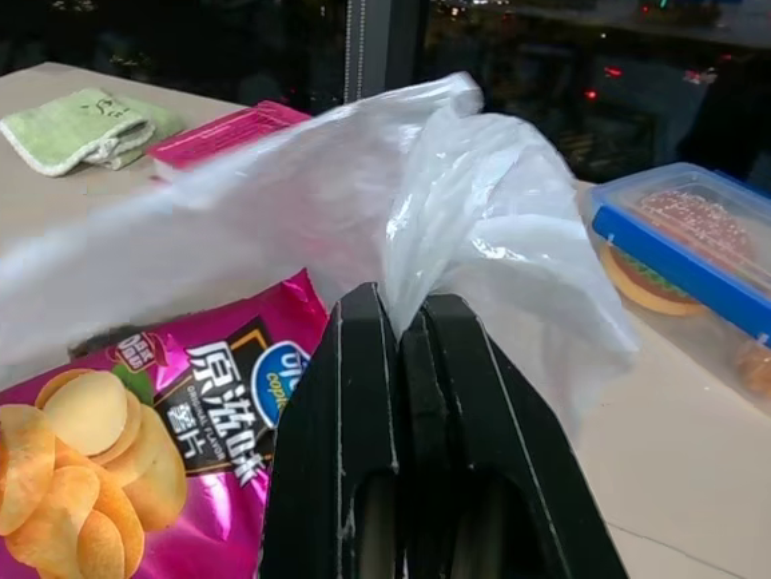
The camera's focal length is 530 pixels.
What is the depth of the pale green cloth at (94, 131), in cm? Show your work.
True span ≈ 16.0 cm
Edge pixels: (22, 157), (159, 108)
Span in the image = √((159 - 22)² + (157 - 108)²) = 145 px
Distance from the camera = focal length × true span / span in the image = 530 × 16.0 / 145 = 58.5 cm
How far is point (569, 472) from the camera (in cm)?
5.8
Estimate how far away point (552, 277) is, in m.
0.105
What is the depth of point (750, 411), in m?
0.325
